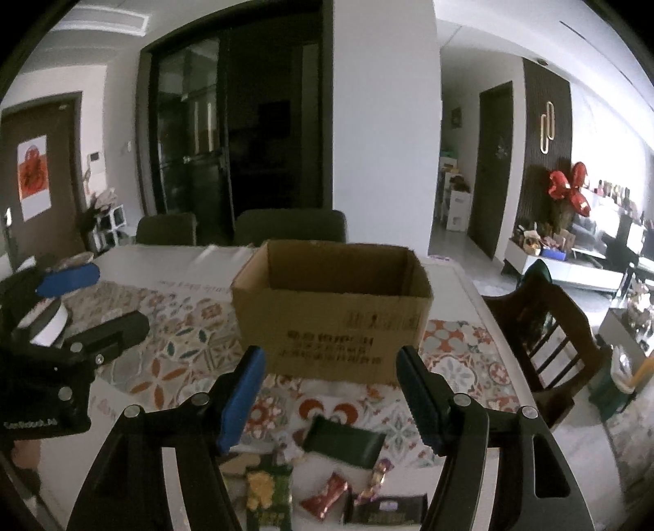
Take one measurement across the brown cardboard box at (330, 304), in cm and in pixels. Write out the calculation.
Physical size ≈ 20.3 cm
Edge pixels: (327, 379), (334, 243)
Size in pixels = √((334 - 327)² + (379 - 243)²) = 136 px
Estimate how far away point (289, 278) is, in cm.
42.1
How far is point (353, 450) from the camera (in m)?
0.24
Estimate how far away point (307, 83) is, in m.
1.20
